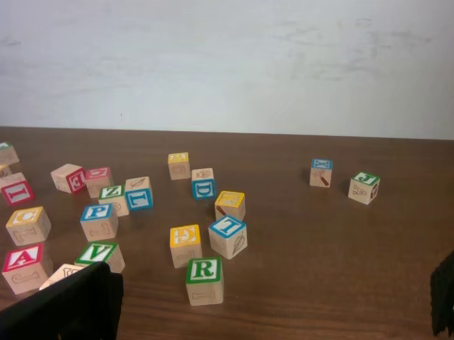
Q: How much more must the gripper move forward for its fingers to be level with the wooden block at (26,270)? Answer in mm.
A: 147 mm.
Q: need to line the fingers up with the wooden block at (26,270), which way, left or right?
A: Left.
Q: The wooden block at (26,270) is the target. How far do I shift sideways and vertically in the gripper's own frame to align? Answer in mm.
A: Left 223 mm and down 135 mm.
